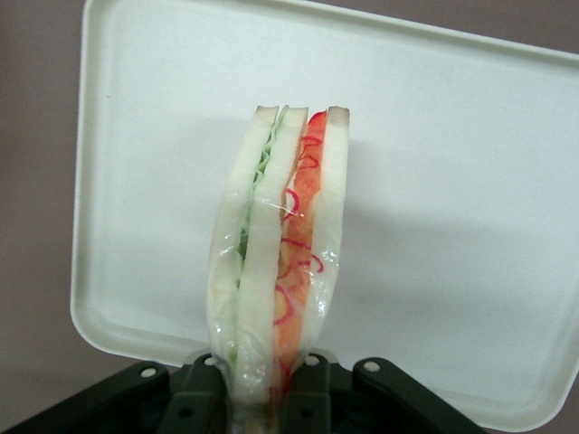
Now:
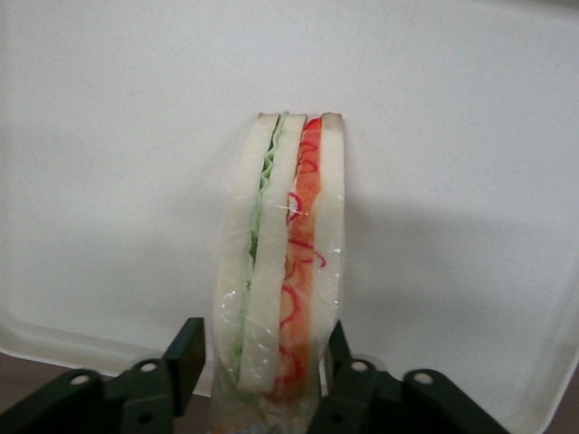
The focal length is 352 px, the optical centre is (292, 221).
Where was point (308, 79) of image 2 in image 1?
[363, 123]
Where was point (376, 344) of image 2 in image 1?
[415, 340]
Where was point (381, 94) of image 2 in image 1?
[422, 135]
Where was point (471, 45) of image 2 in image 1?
[495, 96]
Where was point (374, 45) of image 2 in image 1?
[416, 96]
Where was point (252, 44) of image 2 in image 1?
[318, 96]
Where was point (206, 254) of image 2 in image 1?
hidden
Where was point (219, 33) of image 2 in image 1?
[291, 86]
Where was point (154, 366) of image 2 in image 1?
on the gripper
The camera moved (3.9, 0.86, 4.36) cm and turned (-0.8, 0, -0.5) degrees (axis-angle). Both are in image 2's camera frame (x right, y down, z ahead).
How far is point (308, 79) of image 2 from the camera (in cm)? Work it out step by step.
Match in image 1: (363, 123)
Lens distortion: small
Corrected for the turn = (363, 123) rotated by (0.8, 0, 0.5) degrees = (364, 118)
Shift in x = 364 - 308 = 56 px
Pixels from centre = 364 - 292 = 72 px
Depth = (focal length * move right - pixels from centre * move ahead) / shift = (352 * 3.9 - 72 * 4.36) / 56 = (1372.8 - 313.92) / 56 = 1058.88 / 56 = 18.9 cm
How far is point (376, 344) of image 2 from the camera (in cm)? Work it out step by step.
Match in image 1: (415, 340)
Lens distortion: small
Corrected for the turn = (415, 340) rotated by (0.8, 0, 0.5) degrees = (413, 336)
Shift in x = 413 - 376 = 37 px
Pixels from centre = 413 - 292 = 121 px
Depth = (focal length * move right - pixels from centre * move ahead) / shift = (352 * 3.9 - 121 * 4.36) / 37 = (1372.8 - 527.56) / 37 = 845.24 / 37 = 22.8 cm
